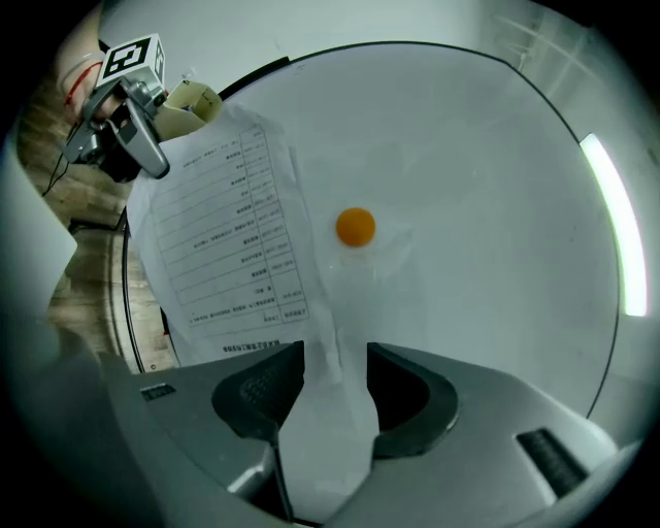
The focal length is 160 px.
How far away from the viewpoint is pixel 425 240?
10.5 centimetres

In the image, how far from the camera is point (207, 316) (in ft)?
0.440

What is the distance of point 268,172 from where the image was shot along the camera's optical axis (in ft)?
0.449

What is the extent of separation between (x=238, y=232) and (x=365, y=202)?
0.118 m

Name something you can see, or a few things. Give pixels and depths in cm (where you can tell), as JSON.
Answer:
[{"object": "magnet", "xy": [356, 228], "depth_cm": 11.4}, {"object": "paper", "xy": [330, 413]}]

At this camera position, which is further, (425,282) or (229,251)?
(229,251)

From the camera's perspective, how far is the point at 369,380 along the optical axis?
0.083 metres

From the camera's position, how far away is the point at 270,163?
0.138m

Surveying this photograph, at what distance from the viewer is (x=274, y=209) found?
130 millimetres

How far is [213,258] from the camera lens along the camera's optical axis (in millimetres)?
138

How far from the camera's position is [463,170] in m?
0.103

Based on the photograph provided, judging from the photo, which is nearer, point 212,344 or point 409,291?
point 409,291

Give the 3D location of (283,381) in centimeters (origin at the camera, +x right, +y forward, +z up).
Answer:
(-2.7, 7.2, -6.4)

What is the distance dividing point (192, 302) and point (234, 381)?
152 millimetres

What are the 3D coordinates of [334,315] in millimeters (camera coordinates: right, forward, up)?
(2, 111, -37)

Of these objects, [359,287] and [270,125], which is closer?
[359,287]

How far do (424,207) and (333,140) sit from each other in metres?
0.105

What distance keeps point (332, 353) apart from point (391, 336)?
0.045m
